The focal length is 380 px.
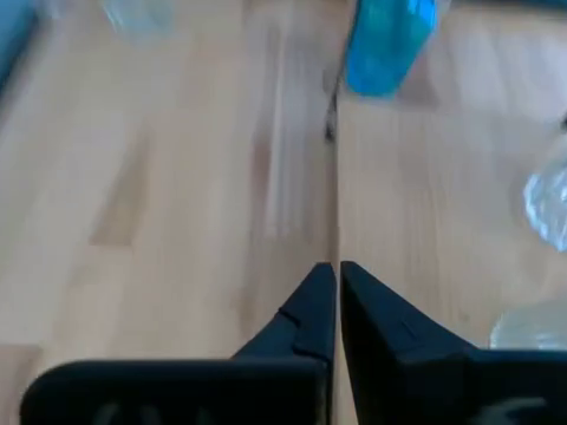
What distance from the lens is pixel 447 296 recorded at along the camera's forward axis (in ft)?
0.777

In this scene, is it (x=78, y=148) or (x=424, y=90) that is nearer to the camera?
(x=78, y=148)

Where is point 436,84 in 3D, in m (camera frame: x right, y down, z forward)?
(0.158, -0.132, 0.390)

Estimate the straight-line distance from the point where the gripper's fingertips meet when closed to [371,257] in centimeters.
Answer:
14.3

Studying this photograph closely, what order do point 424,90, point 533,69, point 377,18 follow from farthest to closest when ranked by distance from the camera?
point 533,69 > point 424,90 > point 377,18

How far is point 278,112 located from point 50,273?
0.727 feet

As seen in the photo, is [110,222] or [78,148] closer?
[110,222]

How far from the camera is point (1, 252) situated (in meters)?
0.276

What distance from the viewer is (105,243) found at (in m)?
0.284

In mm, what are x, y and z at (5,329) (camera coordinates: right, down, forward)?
(-178, 75, 253)

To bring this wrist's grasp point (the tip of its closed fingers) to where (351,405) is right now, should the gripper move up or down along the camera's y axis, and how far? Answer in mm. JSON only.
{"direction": "down", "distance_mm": 85}

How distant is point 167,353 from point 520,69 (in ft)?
1.473

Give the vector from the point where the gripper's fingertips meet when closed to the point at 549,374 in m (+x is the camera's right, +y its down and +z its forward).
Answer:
(0.009, -0.004, -0.074)

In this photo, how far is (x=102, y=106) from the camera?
34.2 centimetres

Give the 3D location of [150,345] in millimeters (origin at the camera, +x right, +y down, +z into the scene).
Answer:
(-86, 87, 254)

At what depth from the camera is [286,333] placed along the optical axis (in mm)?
66

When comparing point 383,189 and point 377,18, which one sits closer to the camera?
point 383,189

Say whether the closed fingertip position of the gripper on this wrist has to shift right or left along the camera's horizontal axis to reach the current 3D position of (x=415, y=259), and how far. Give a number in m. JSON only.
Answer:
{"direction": "right", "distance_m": 0.070}

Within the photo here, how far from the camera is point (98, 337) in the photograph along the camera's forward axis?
0.835 ft

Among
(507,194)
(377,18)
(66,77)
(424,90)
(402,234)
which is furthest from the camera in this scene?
(424,90)

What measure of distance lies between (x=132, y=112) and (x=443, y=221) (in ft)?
0.888

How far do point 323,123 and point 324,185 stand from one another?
67 mm

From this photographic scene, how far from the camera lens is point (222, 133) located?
0.338 metres

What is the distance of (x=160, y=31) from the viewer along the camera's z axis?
0.392m

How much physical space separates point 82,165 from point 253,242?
151 millimetres

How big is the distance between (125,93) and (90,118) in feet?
0.126

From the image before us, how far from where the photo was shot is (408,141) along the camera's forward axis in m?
0.291
